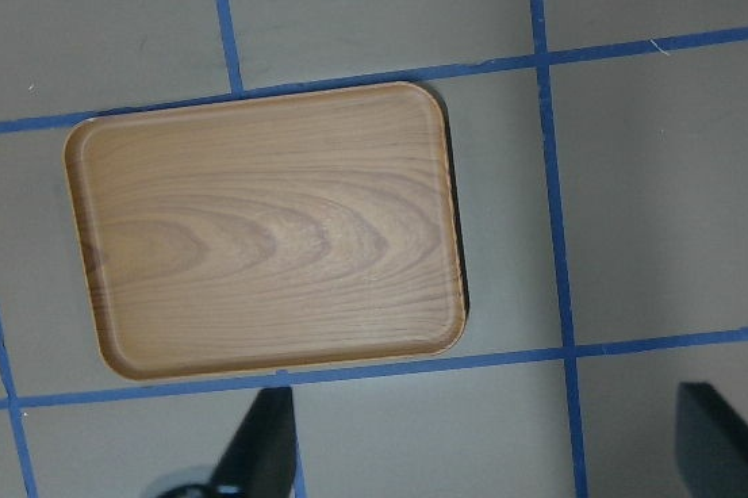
Operator: Exercise: find the lateral displacement from the fingertips to the tray at pixel (264, 233). (Unit: cm)
Robot: 15.4 cm to the left
Operator: What is the projected distance from the fingertips to the tray at pixel (264, 233) along the approach direction (cm)?
Robot: 35.5 cm
